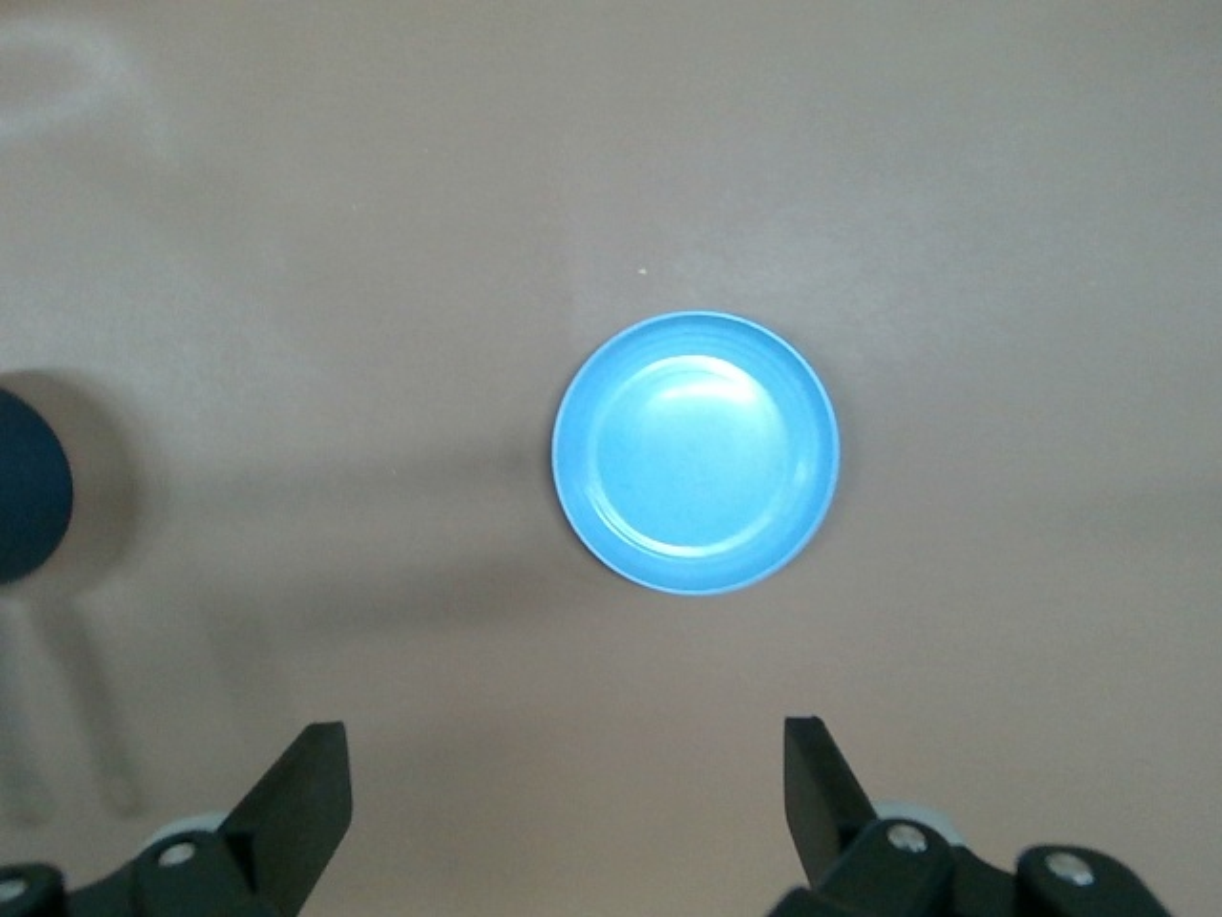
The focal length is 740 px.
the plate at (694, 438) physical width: 0.201 meters
